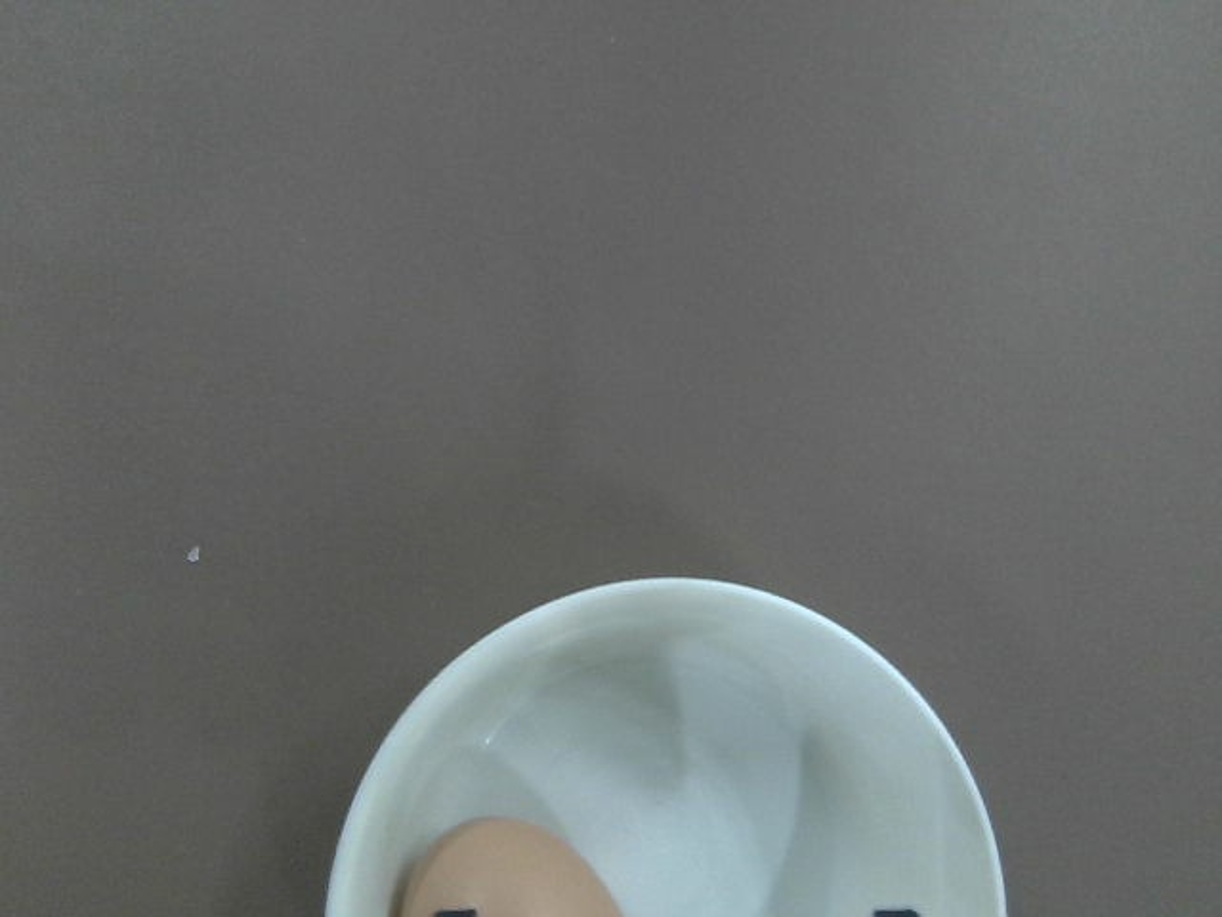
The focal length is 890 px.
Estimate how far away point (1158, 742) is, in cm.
21.4
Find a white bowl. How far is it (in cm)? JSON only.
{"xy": [764, 765], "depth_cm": 20.1}
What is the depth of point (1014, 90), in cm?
23.7
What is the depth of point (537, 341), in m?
0.214
